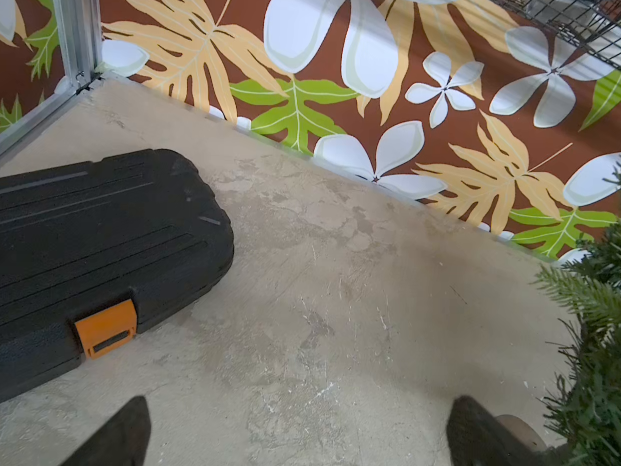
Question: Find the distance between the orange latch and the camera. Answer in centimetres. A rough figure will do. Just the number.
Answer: 24

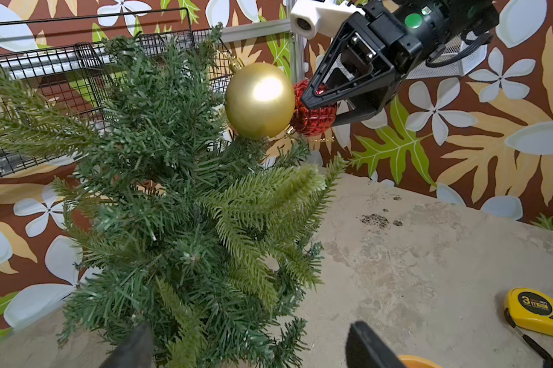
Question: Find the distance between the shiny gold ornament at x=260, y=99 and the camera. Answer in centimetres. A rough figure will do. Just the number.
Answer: 21

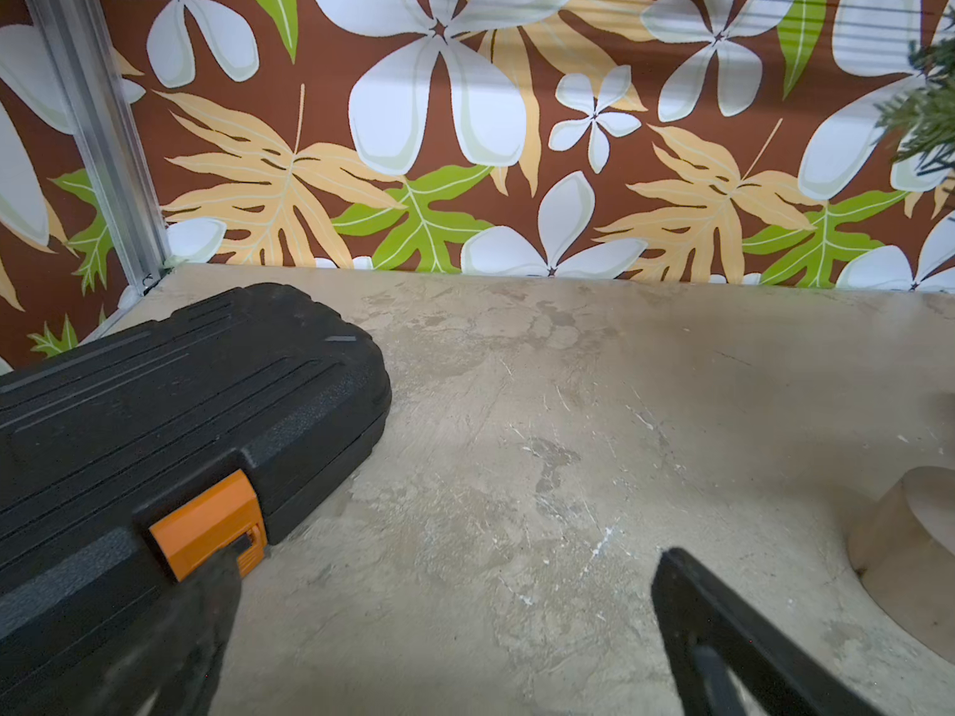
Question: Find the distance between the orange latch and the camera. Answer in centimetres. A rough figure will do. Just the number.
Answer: 17

